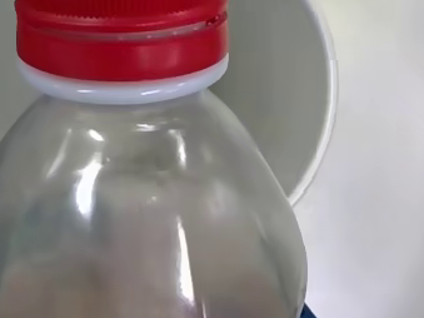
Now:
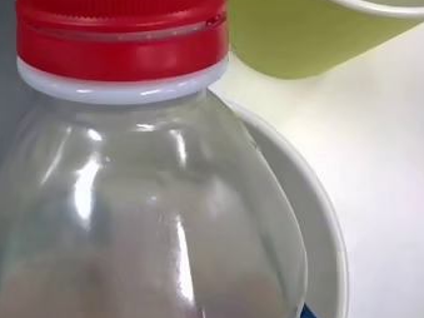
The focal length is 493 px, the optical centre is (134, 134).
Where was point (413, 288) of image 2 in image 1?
[402, 174]
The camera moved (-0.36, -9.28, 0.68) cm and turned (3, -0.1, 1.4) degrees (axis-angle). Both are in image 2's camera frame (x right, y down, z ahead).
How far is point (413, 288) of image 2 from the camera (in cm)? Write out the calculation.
In image 1: (402, 174)
Lens distortion: small
Corrected for the turn = (402, 174) rotated by (-3, 0.1, -1.4) degrees = (406, 194)
Disparity in y = 194 - 288 = -94 px
Pixels from centre = 194 - 134 = 60 px
Depth = (focal length * move down - pixels from centre * move ahead) / disparity = (493 * (-9.28) - 60 * 0.68) / (-94) = (-4575.04 - 40.8) / (-94) = -4615.84 / (-94) = 49.1 cm
